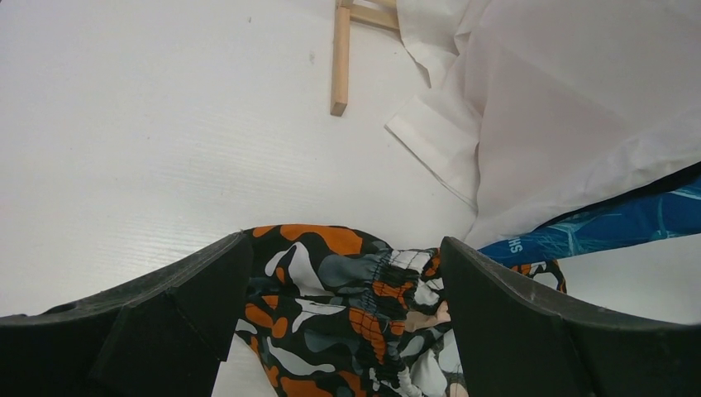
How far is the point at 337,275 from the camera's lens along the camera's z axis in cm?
20.5

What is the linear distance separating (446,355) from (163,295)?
0.216 metres

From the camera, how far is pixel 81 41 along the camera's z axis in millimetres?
311

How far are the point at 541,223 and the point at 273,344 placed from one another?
0.657 ft

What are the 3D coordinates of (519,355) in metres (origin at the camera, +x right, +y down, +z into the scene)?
(0.035, 0.032, 0.075)

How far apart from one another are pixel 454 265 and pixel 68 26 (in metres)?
0.385

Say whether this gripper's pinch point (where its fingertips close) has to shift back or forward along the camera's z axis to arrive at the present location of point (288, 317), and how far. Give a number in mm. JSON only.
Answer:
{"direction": "forward", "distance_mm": 68}

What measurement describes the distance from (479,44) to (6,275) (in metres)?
0.420

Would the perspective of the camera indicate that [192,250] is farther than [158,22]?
No

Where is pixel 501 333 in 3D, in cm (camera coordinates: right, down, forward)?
(3.5, 3.1, 8.5)

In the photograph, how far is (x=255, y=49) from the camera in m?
0.363

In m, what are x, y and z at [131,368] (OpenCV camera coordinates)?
(-0.046, 0.034, 0.072)

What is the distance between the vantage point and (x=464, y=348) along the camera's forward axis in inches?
4.51

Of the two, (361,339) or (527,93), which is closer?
(361,339)

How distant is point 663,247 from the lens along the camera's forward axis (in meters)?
0.467

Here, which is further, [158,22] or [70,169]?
[158,22]

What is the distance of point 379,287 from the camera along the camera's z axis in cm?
19.7

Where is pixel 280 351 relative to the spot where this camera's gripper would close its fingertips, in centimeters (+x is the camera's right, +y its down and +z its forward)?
(-4.1, 7.6, 7.1)

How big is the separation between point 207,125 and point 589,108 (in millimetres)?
309

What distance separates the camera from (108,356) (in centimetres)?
6.6

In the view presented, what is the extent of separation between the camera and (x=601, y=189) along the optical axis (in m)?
0.214

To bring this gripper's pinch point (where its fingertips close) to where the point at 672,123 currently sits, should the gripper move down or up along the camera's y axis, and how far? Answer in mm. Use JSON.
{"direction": "up", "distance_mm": 58}

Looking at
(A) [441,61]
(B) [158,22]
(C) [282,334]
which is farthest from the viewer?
(A) [441,61]

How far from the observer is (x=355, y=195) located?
348 mm

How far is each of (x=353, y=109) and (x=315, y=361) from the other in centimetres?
25.6

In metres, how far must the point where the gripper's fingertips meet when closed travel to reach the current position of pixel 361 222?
0.192

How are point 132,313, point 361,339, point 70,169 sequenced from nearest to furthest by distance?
point 132,313, point 361,339, point 70,169
